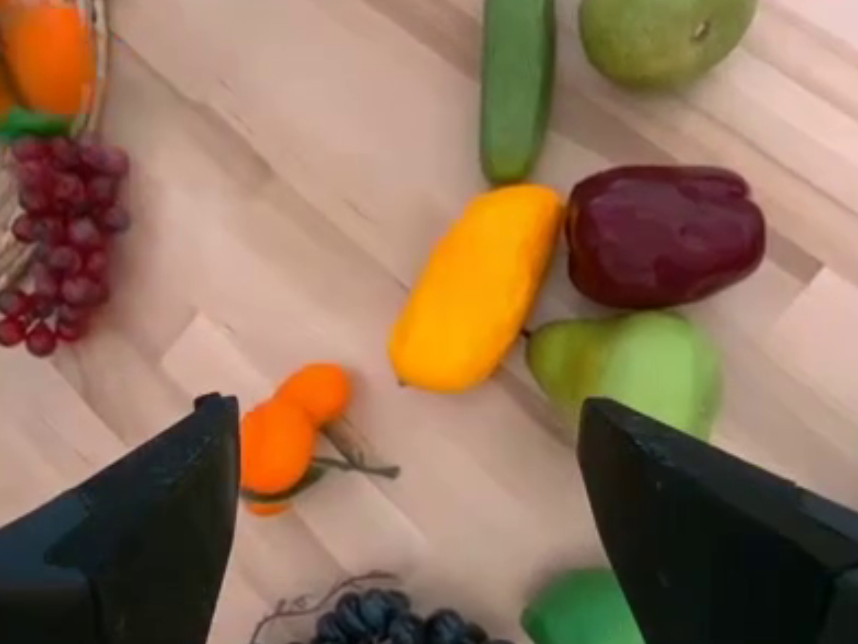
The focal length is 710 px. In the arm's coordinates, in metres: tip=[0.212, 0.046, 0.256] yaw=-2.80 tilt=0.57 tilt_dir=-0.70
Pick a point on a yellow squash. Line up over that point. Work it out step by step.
Yellow squash: pixel (454, 338)
Where the gripper would land: (536, 401)
Offset right in the picture: about -0.034 m
Offset up in the picture: about 0.030 m
Picture right, in the arm's axes = (cos(yaw), sin(yaw)) = (cos(-2.80), sin(-2.80)) = (-0.942, -0.335)
Picture up, in the arm's axes = (-sin(yaw), cos(yaw)) = (0.335, -0.942)
Move = offset right * picture right + offset up * picture up = -0.034 * (-0.942, -0.335) + 0.030 * (0.335, -0.942) = (0.042, -0.017) m
Target = tip + move = (0.212, 0.046) + (0.042, -0.017) = (0.254, 0.029) m
Distance to move = sqrt(0.042^2 + (-0.017)^2) = 0.045 m
Lined up before moving (within 0.02 m)? 0.045 >= 0.02, so no
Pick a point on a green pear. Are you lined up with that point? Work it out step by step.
Green pear: pixel (668, 9)
Where the gripper would land: (536, 401)
Offset right in the picture: about 0.066 m
Offset up in the picture: about 0.171 m
Picture right, in the arm's axes = (cos(yaw), sin(yaw)) = (cos(-2.80), sin(-2.80)) = (-0.942, -0.335)
Picture up, in the arm's axes = (-sin(yaw), cos(yaw)) = (0.335, -0.942)
Move = offset right * picture right + offset up * picture up = 0.066 * (-0.942, -0.335) + 0.171 * (0.335, -0.942) = (-0.005, -0.183) m
Target = tip + move = (0.212, 0.046) + (-0.005, -0.183) = (0.207, -0.137) m
Distance to move = sqrt((-0.005)^2 + (-0.183)^2) = 0.183 m
Lined up (within 0.02 m)? 0.183 >= 0.02, so no
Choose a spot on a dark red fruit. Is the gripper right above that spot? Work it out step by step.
Dark red fruit: pixel (12, 331)
Where the gripper would land: (536, 401)
Offset right in the picture: about -0.298 m
Offset up in the picture: about 0.040 m
Picture right, in the arm's axes = (cos(yaw), sin(yaw)) = (cos(-2.80), sin(-2.80)) = (-0.942, -0.335)
Picture up, in the arm's axes = (-sin(yaw), cos(yaw)) = (0.335, -0.942)
Move = offset right * picture right + offset up * picture up = -0.298 * (-0.942, -0.335) + 0.040 * (0.335, -0.942) = (0.294, 0.062) m
Target = tip + move = (0.212, 0.046) + (0.294, 0.062) = (0.506, 0.108) m
Distance to move = sqrt(0.294^2 + 0.062^2) = 0.300 m
Lined up (within 0.02 m)? 0.300 >= 0.02, so no
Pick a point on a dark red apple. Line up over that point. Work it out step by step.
Dark red apple: pixel (668, 228)
Where the gripper would land: (536, 401)
Offset right in the picture: about 0.062 m
Offset up in the picture: about 0.075 m
Picture right, in the arm's axes = (cos(yaw), sin(yaw)) = (cos(-2.80), sin(-2.80)) = (-0.942, -0.335)
Picture up, in the arm's axes = (-sin(yaw), cos(yaw)) = (0.335, -0.942)
Move = offset right * picture right + offset up * picture up = 0.062 * (-0.942, -0.335) + 0.075 * (0.335, -0.942) = (-0.033, -0.091) m
Target = tip + move = (0.212, 0.046) + (-0.033, -0.091) = (0.179, -0.045) m
Distance to move = sqrt((-0.033)^2 + (-0.091)^2) = 0.097 m
Lined up before moving (within 0.02 m)? 0.097 >= 0.02, so no
